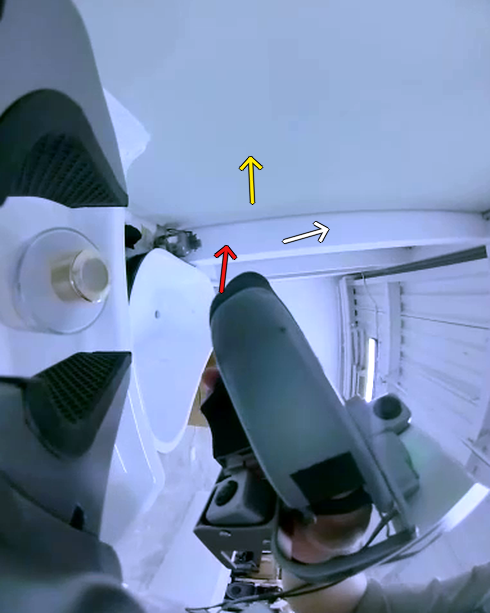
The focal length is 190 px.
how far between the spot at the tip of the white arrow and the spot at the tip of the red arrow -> Approximately 54.7 cm.
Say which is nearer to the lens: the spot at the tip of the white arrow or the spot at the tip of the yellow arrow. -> the spot at the tip of the yellow arrow
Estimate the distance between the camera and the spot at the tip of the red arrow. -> 104.1 cm, roughly.
